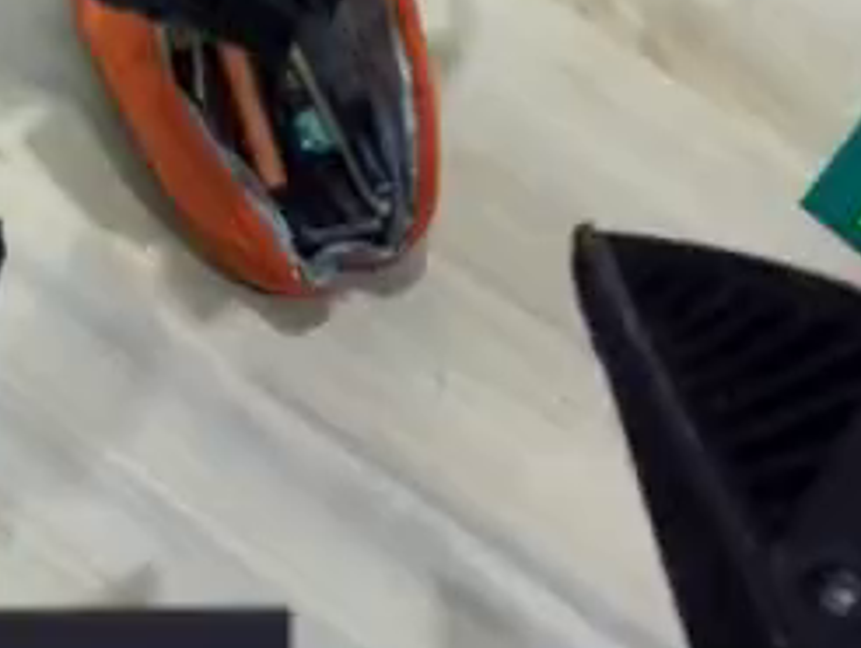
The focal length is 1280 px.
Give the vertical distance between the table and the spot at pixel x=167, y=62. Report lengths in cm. 4.8
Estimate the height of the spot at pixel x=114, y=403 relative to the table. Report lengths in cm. 0.0
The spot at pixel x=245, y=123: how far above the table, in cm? 3.8
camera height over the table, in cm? 50.4
